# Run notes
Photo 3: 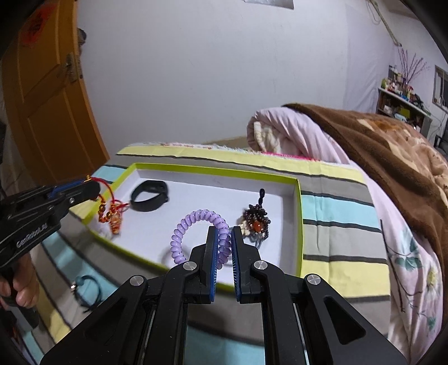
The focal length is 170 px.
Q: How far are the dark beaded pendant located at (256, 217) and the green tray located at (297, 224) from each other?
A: around 4.8 centimeters
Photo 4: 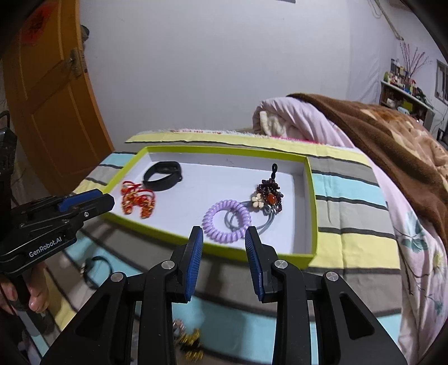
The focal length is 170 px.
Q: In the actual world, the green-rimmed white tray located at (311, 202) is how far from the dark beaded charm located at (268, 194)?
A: around 5.1 centimeters
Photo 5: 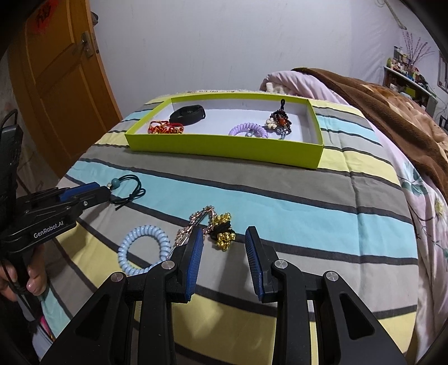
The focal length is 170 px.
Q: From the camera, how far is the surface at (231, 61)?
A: around 99.7 centimeters
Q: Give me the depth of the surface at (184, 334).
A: around 8.9 centimeters
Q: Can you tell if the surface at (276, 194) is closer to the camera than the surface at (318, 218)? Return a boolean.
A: false
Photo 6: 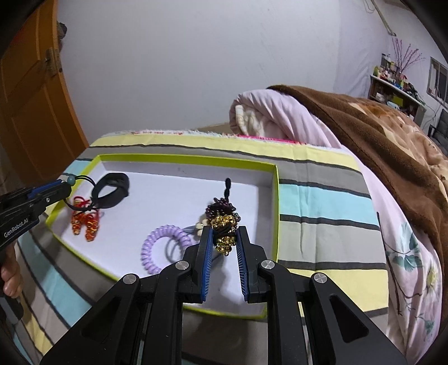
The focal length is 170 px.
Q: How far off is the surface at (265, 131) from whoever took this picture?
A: around 46.1 centimeters
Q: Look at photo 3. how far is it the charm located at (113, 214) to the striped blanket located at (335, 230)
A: around 31.2 centimeters
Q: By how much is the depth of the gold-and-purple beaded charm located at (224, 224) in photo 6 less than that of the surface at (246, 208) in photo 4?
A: 7.0 centimeters
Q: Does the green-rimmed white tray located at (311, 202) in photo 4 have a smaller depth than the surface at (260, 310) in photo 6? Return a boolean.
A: false
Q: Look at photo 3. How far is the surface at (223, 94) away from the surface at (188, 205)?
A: around 107.9 centimeters
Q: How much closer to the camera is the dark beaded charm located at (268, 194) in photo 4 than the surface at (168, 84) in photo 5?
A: 86.0 centimeters
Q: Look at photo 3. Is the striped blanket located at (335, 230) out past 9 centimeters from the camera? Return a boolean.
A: true
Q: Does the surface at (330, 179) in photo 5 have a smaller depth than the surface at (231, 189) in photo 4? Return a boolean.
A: true
